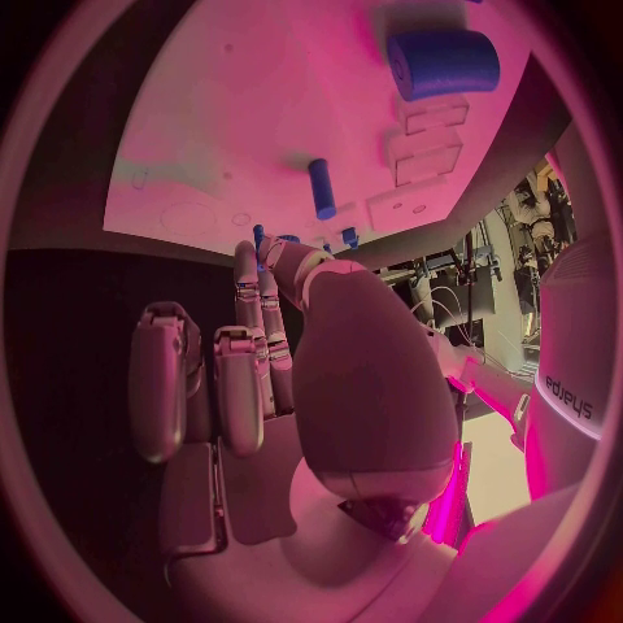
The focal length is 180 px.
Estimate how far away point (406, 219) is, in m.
0.26
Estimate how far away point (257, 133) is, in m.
0.10
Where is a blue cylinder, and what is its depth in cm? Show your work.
Location: (318, 169)
Endpoints: (316, 160), (327, 218)
Size in the image = √((327 - 316)² + (218 - 160)²) = 59 px
Actual size ≈ 4.3 cm
Distance = focal length · actual size / size in the image = 180 · 4.3 / 59 = 13.1 cm
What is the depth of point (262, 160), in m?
0.12
